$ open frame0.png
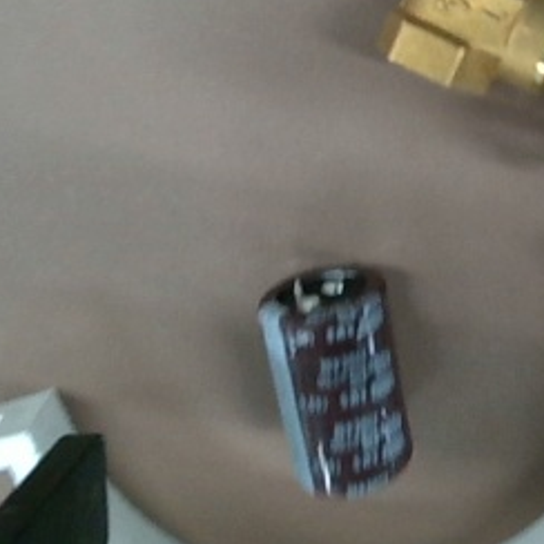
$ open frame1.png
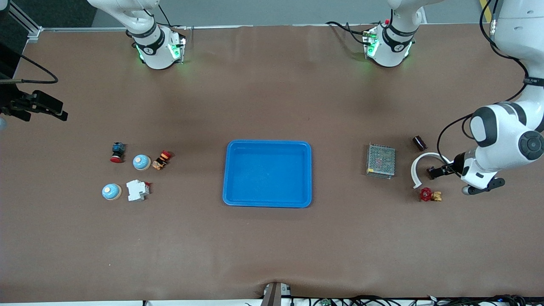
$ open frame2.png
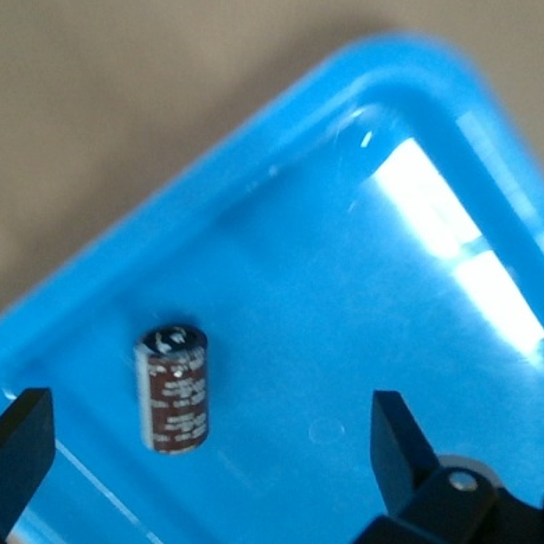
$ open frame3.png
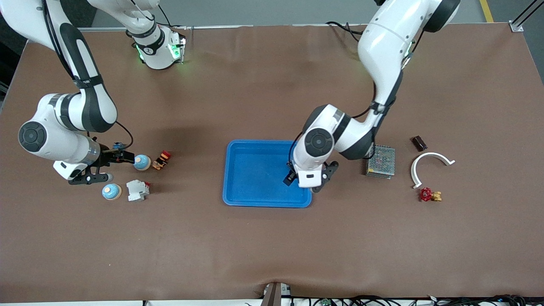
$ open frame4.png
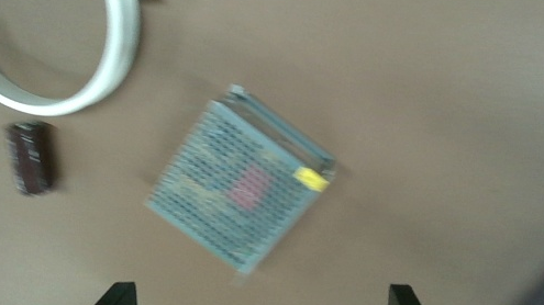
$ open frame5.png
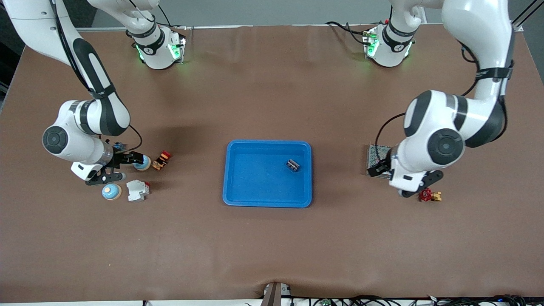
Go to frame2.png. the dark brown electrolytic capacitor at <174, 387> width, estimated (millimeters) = 28
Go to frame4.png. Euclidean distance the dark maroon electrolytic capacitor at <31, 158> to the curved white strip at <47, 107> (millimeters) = 54
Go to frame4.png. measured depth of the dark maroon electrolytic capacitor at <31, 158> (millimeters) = 369
